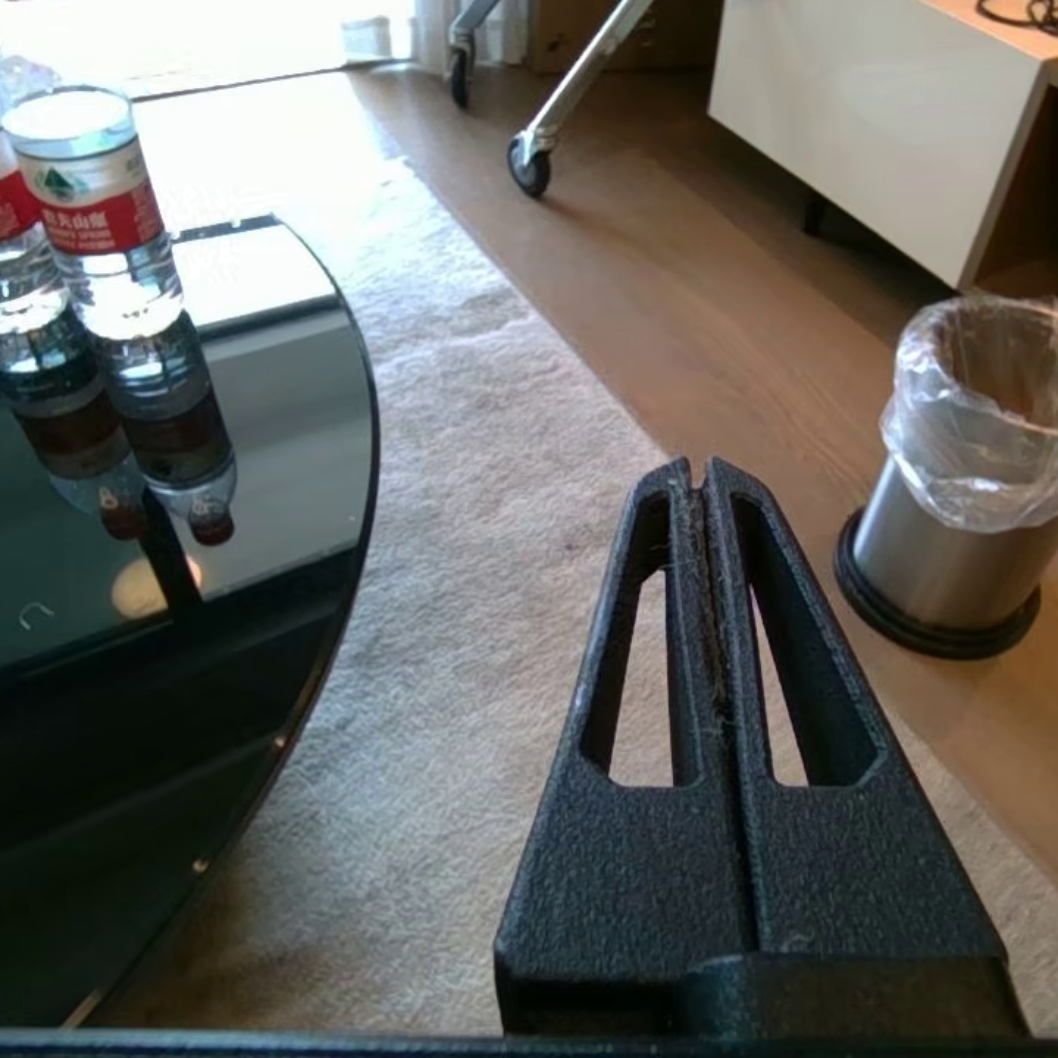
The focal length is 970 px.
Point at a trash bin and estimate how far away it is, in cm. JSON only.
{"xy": [963, 482], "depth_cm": 83.0}
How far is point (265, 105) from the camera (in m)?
1.788
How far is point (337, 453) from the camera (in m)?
0.510
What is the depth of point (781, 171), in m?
1.763
